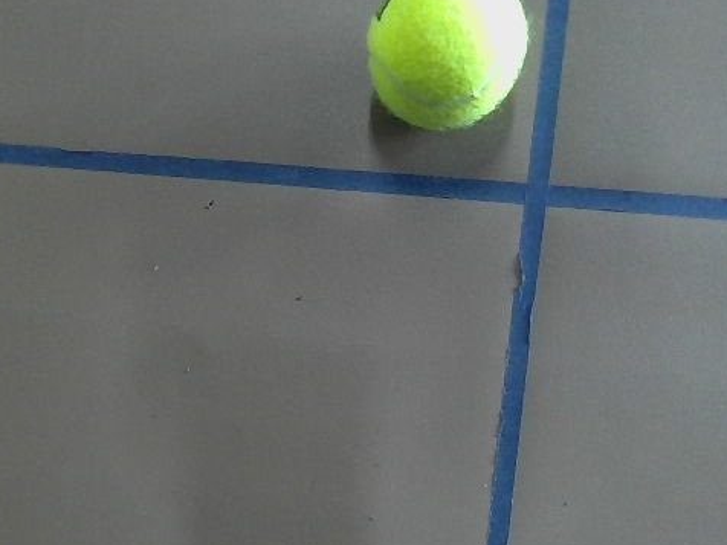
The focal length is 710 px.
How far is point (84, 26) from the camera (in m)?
0.36
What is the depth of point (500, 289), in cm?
34.0
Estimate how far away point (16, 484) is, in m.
0.37
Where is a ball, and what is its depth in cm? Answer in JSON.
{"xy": [448, 52], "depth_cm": 27.5}
